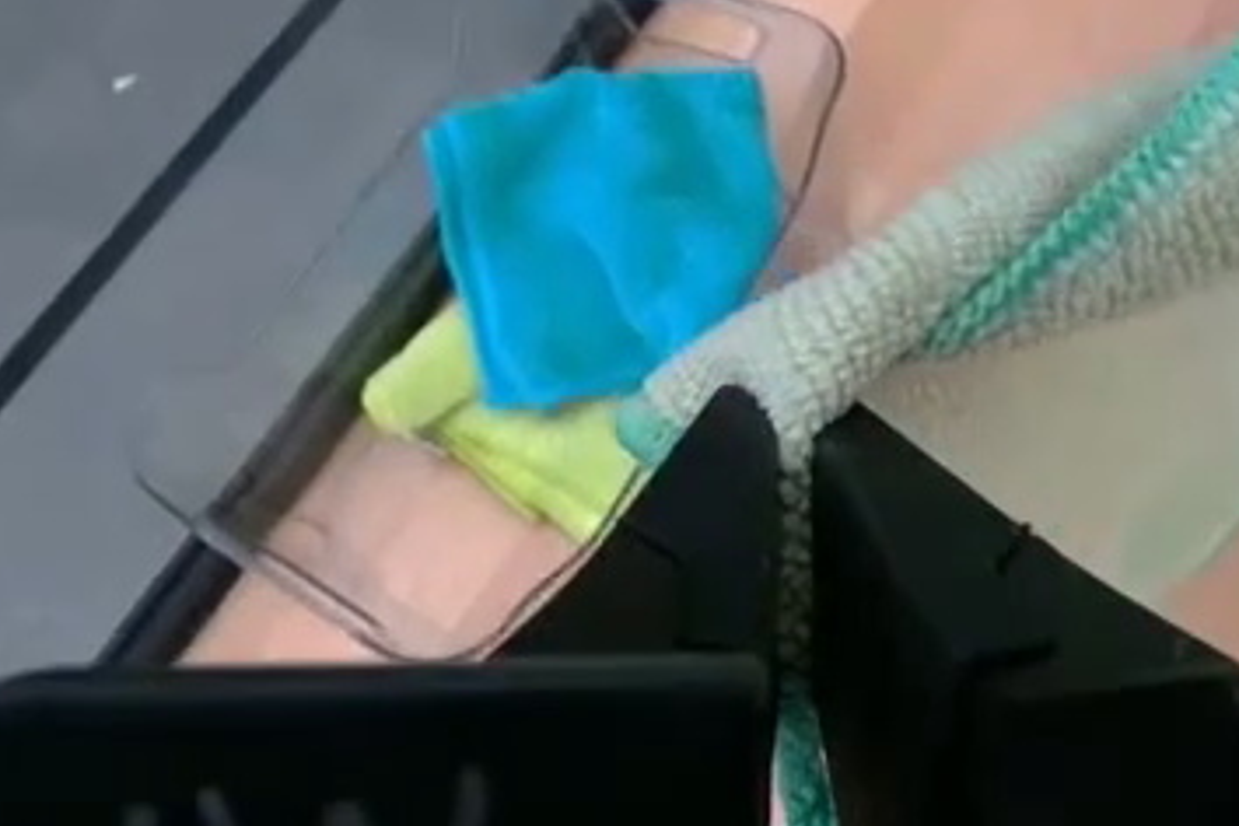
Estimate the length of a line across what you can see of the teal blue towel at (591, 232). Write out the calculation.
Real span ≈ 13.7 cm
Endpoints: (445, 261), (779, 197)
Span in pixels = sqrt((779 - 445)^2 + (261 - 197)^2) = 340 px
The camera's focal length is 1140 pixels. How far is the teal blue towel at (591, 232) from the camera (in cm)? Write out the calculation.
Depth = focal length * real span / span in pixels = 1140 * 13.7 / 340 = 45.9 cm
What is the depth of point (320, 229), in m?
1.758
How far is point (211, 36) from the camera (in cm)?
209.2
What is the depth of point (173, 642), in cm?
45.1
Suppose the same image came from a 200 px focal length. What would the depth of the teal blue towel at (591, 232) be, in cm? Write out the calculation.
Depth = focal length * real span / span in pixels = 200 * 13.7 / 340 = 8.1 cm
